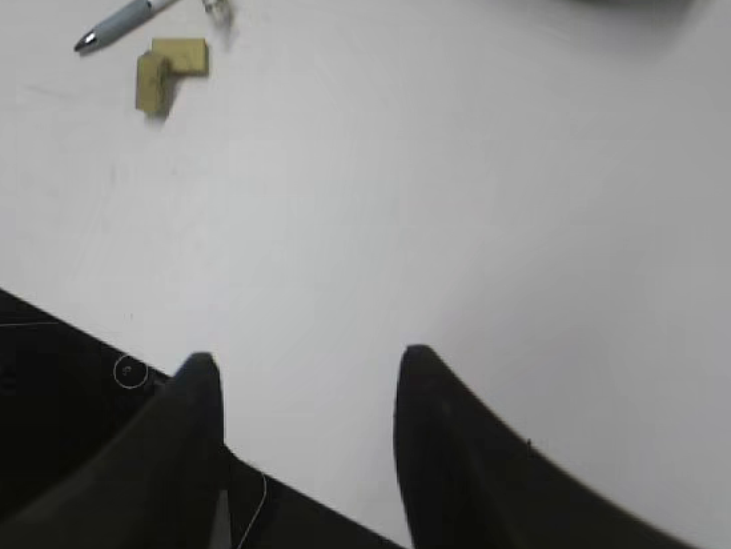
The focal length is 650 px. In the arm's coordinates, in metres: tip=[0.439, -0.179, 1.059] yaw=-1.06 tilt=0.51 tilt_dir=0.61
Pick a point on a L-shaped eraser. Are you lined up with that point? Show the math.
L-shaped eraser: at (184, 57)
Where the gripper would land: (328, 341)
Gap right in the image ≈ -0.084 m
Gap up in the image ≈ 0.171 m
Image right, in the arm's axes = (cos(yaw), sin(yaw)) = (cos(-1.06), sin(-1.06)) = (0.489, -0.872)
Image up, in the arm's axes = (-sin(yaw), cos(yaw)) = (0.872, 0.489)
Move = gap right × image right + gap up × image up = -0.084 × (0.489, -0.872) + 0.171 × (0.872, 0.489) = (0.108, 0.157) m
Goal = tip + move = (0.439, -0.179) + (0.108, 0.157) = (0.547, -0.022) m
Length of the move = √(0.108² + 0.157²) = 0.191 m
Lined up (within 0.02 m)? 0.191 ≥ 0.02, so no
